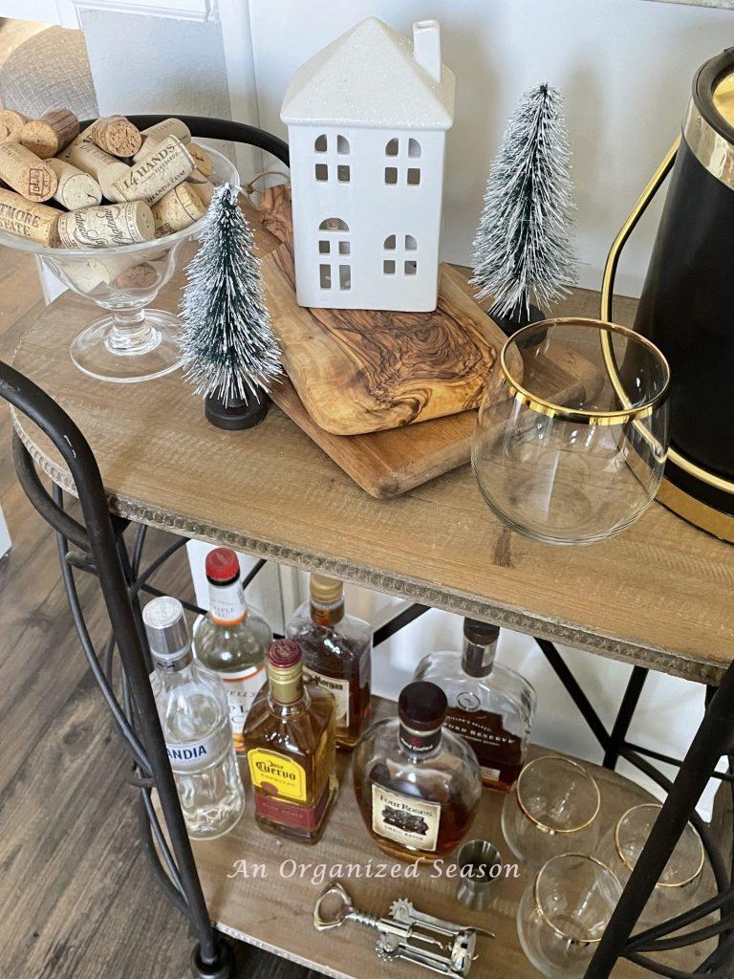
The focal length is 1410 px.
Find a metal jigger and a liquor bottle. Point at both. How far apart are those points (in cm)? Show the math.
Metal jigger: at (478, 873), depth ≈ 108.5 cm
Liquor bottle: at (194, 725), depth ≈ 104.9 cm
Offset in the image plane ≈ 24.6 cm
Depth offset = 108.5 − 104.9 = 3.6 cm
Total distance = √(offset in the image plane² + depth offset²) = √(24.6² + 3.6²) = 24.9 cm
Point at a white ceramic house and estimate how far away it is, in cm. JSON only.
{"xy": [369, 167], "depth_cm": 80.0}
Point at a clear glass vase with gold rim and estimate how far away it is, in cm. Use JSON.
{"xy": [573, 431], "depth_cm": 74.5}
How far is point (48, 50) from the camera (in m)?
1.240
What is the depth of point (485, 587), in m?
0.743
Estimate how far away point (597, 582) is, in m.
0.745
